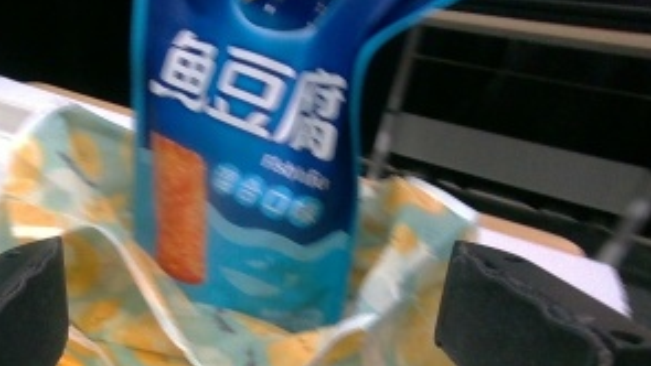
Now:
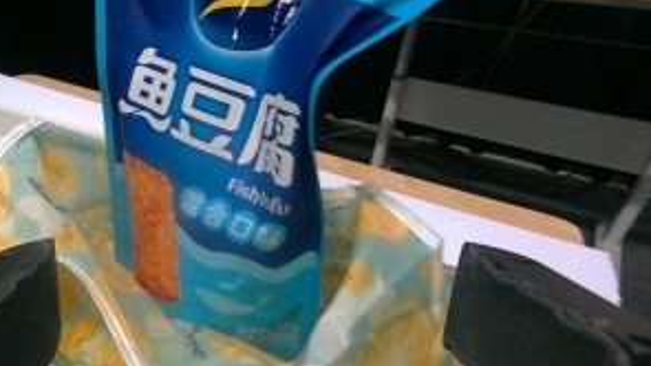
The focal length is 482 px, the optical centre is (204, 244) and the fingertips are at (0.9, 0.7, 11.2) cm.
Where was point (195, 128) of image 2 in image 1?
[232, 106]
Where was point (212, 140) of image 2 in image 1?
[249, 117]
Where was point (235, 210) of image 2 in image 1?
[269, 186]
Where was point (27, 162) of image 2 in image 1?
[57, 137]
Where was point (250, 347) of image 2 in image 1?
[276, 327]
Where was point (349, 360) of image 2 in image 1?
[394, 319]
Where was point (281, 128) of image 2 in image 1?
[322, 102]
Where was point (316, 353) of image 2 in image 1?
[368, 303]
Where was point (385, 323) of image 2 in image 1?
[426, 287]
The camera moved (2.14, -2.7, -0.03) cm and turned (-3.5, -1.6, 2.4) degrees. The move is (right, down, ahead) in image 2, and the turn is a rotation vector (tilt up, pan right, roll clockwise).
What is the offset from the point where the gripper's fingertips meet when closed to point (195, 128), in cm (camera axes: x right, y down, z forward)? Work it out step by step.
Match in image 1: (232, 106)
Lens distortion: small
Without the rotation = (232, 106) rotated by (3.5, 1.6, -2.4) degrees = (240, 72)
Parallax in y = 72 - 128 = -56 px
Pixels from centre = 72 - 244 = -172 px
Depth = (focal length * move down - pixels from centre * move ahead) / parallax = (482 * (-2.7) - (-172) * (-0.03)) / (-56) = (-1301.4 - 5.16) / (-56) = -1306.56 / (-56) = 23.3 cm
Right of the camera = (x - centre x) * depth / focal length = (195 - 204) * 23.3 / 482 = -0.4 cm
Down from the camera = (y - centre y) * depth / focal length = (128 - 244) * 23.3 / 482 = -5.6 cm
Offset = (right, down, depth) - fingertips = (-0.4, -5.6, 23.3) - (0.9, 0.7, 11.2) = (-1.3, -6.3, 12.1) cm
Between the fingers? no
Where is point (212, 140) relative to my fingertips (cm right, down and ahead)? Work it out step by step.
Match in image 1: (249, 117)
Lens distortion: small
Without the rotation = (249, 117) rotated by (3.5, 1.6, -2.4) degrees = (257, 82)
Parallax in y = 82 - 140 = -58 px
Pixels from centre = 82 - 244 = -162 px
Depth = (focal length * move down - pixels from centre * move ahead) / parallax = (482 * (-2.7) - (-162) * (-0.03)) / (-58) = (-1301.4 - 4.86) / (-58) = -1306.26 / (-58) = 22.5 cm
Right of the camera = (x - centre x) * depth / focal length = (212 - 204) * 22.5 / 482 = 0.4 cm
Down from the camera = (y - centre y) * depth / focal length = (140 - 244) * 22.5 / 482 = -4.9 cm
Offset = (right, down, depth) - fingertips = (0.4, -4.9, 22.5) - (0.9, 0.7, 11.2) = (-0.5, -5.6, 11.3) cm
Between the fingers? no
